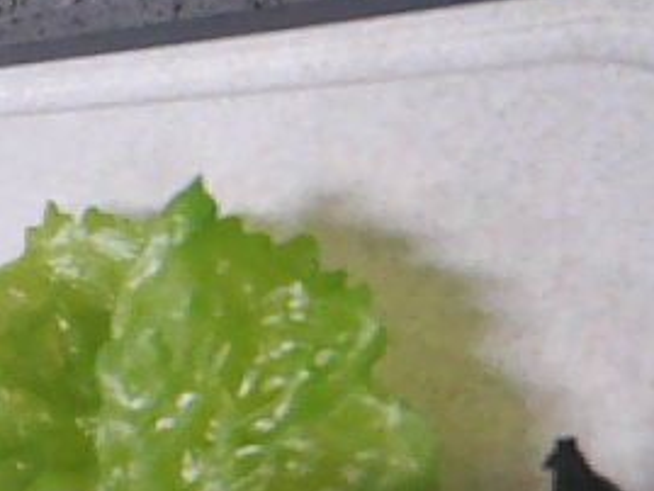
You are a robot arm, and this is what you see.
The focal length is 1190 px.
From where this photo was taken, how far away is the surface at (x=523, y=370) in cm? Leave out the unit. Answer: 14.9
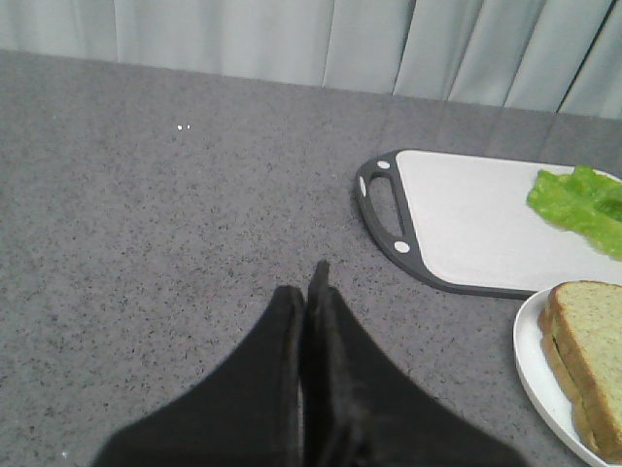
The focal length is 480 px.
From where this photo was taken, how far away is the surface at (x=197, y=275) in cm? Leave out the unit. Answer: 41.1
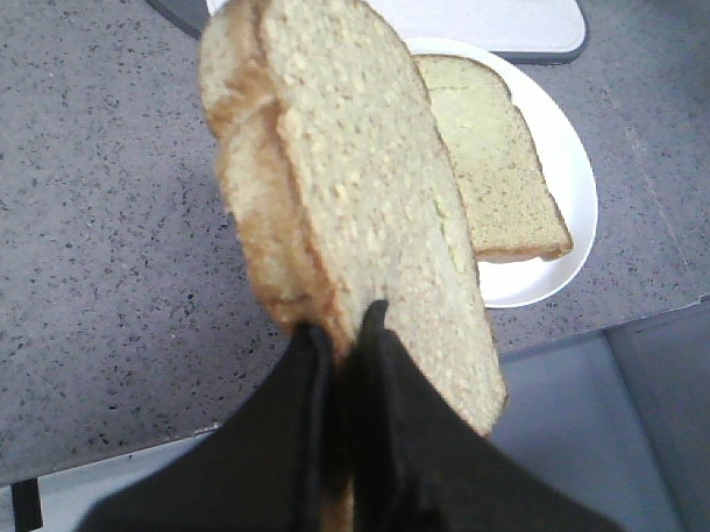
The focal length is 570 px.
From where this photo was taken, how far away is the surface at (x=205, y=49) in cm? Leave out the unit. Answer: 11.6
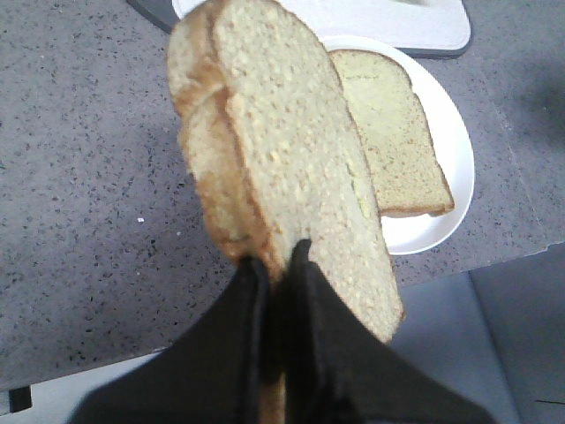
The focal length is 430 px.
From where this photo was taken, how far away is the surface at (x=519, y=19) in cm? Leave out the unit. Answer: 49.3
